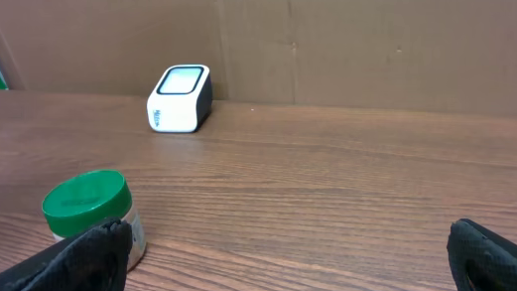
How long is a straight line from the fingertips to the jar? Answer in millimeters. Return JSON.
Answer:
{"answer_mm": 258}
